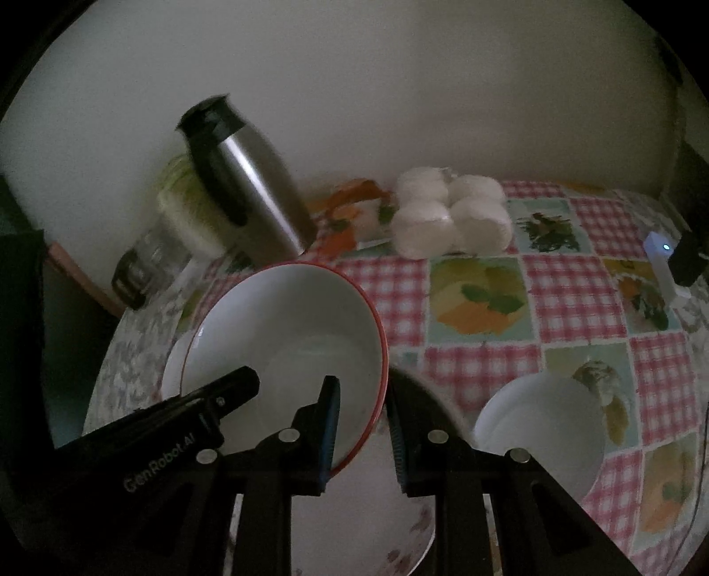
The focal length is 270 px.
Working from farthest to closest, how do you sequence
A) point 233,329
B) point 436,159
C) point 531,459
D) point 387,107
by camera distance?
point 436,159, point 387,107, point 233,329, point 531,459

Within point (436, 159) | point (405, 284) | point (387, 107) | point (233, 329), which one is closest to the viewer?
point (233, 329)

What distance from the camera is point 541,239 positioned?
0.975 feet

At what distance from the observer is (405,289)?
31.4cm

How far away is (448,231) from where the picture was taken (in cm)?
28.5

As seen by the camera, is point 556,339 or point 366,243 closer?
point 556,339

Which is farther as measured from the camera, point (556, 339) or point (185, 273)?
point (185, 273)

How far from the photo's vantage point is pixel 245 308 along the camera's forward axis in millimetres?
151

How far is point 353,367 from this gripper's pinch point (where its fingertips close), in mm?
26

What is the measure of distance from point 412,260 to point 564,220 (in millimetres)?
248

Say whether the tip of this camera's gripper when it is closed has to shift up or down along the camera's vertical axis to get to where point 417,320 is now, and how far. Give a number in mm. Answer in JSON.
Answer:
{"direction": "up", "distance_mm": 27}

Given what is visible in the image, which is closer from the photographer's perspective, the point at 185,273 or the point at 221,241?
the point at 221,241

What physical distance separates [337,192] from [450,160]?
208 millimetres

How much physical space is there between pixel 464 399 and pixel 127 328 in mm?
713

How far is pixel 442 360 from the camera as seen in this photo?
258mm

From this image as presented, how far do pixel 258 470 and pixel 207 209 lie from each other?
0.441 meters

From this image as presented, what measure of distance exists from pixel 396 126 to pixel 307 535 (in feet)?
1.813

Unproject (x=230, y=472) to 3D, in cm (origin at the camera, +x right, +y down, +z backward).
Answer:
(-3.8, 4.7, -6.3)

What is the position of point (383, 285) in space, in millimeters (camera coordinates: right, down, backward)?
(29, -33, -328)

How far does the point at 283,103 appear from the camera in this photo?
352 millimetres

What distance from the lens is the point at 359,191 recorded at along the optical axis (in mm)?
394

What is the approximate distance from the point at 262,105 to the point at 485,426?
1.805 ft

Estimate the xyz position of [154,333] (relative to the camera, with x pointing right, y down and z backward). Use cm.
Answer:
(-40.6, 4.2, -43.1)

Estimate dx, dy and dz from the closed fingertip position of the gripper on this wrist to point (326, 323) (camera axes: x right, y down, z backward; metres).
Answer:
(-0.020, -0.030, -0.029)

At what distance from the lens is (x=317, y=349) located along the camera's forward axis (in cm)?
16.9

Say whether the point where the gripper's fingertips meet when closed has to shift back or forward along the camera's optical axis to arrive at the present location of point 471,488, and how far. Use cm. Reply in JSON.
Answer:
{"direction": "back", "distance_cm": 7.4}

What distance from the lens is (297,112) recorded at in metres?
0.368
